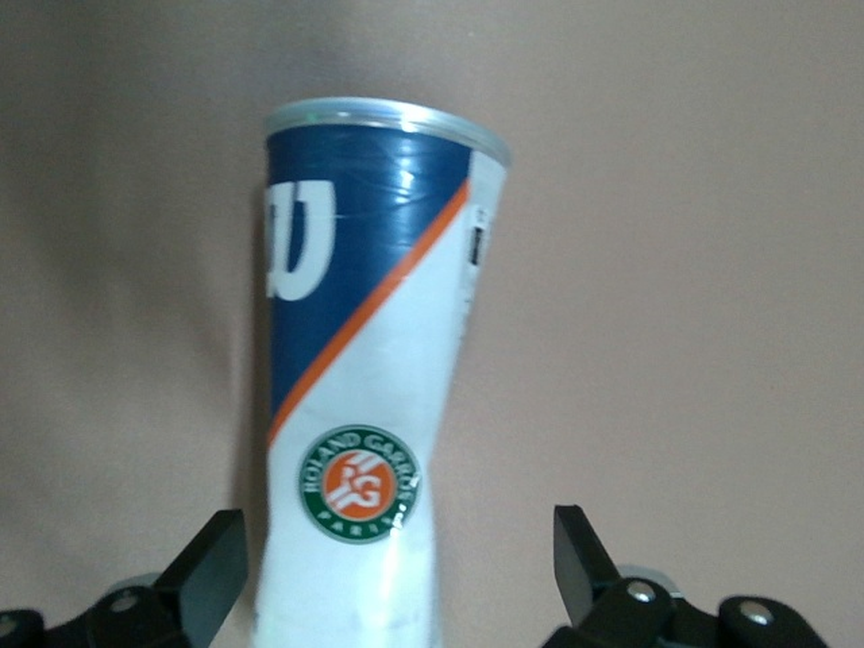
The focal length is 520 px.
Prompt: How far should you strafe to line up with the can, in mm? Just the number. Positive means left.
Response: +2

Prompt: Using the camera on the wrist, should the hand be nudged up or down to point right at the can?
Response: up

